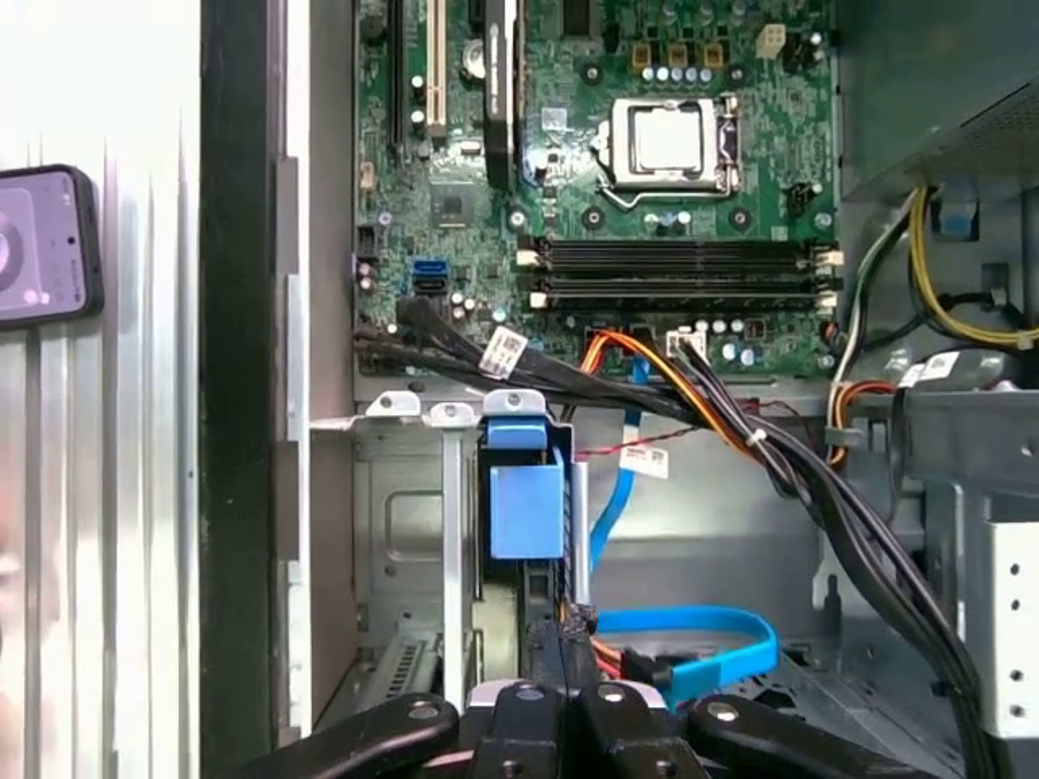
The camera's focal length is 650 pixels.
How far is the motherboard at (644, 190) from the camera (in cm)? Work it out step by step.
Real span ≈ 24.3 cm
Edge pixels: (357, 190), (835, 190)
Span in pixels = 835 - 357 = 478 px
Distance from the camera = focal length × real span / span in pixels = 650 × 24.3 / 478 = 33.0 cm
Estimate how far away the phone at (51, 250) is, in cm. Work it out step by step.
Real span ≈ 7.8 cm
Edge pixels: (51, 166), (51, 320)
Span in pixels = 320 - 166 = 154 px
Distance from the camera = focal length × real span / span in pixels = 650 × 7.8 / 154 = 32.9 cm
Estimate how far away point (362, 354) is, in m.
0.308
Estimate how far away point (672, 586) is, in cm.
34.1
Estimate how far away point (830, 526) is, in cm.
23.8
